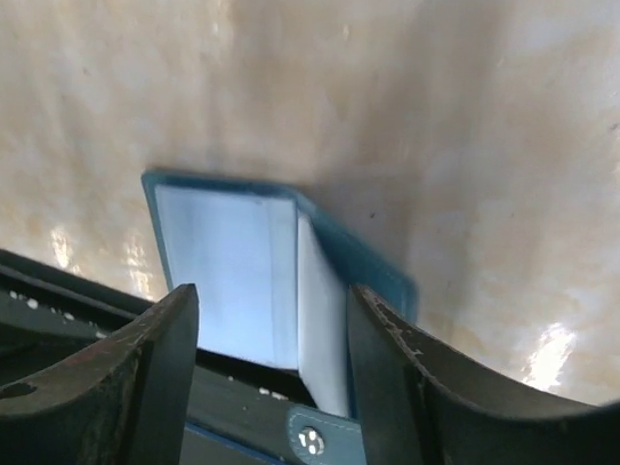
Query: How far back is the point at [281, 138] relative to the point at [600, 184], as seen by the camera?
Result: Around 3.6 centimetres, I think.
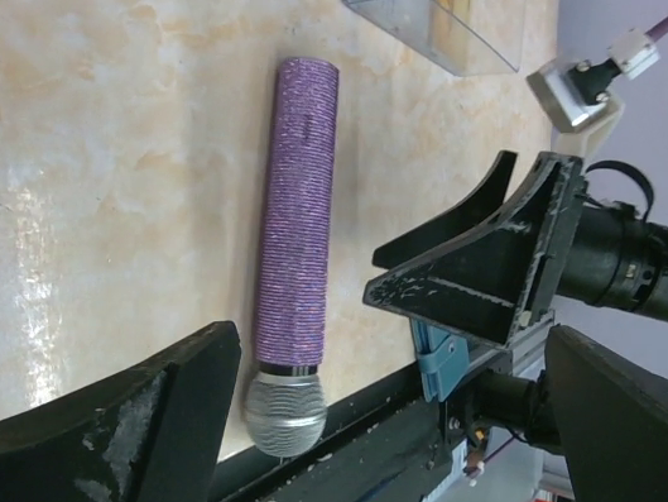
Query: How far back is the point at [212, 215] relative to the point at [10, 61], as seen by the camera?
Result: Around 8.4 centimetres, I think.
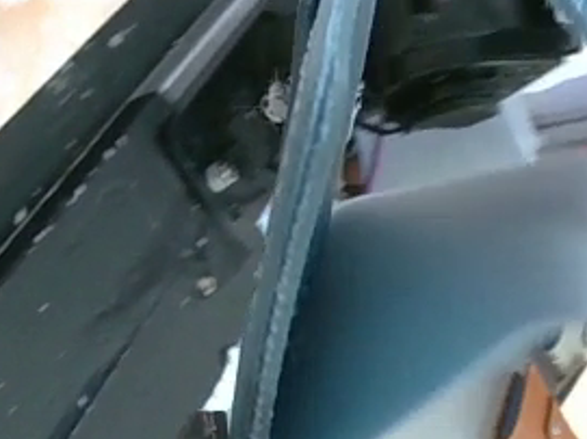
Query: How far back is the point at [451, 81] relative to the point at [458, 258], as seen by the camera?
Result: Around 30.4 centimetres, I think.
